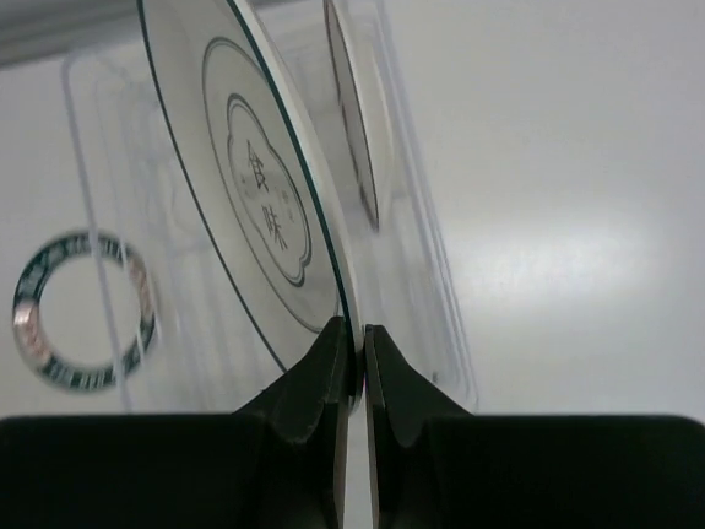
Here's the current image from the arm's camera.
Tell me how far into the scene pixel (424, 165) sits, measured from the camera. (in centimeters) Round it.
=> 50 centimeters
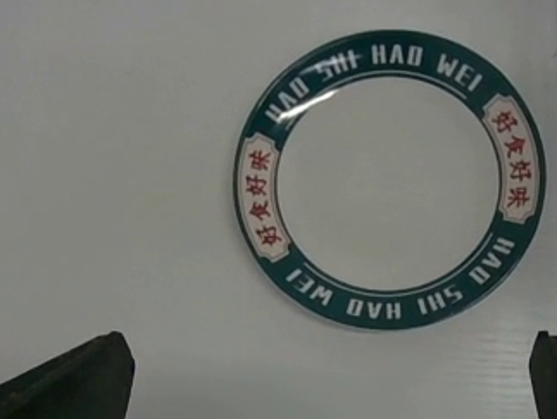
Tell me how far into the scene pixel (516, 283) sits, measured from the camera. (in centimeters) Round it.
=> 37 centimeters
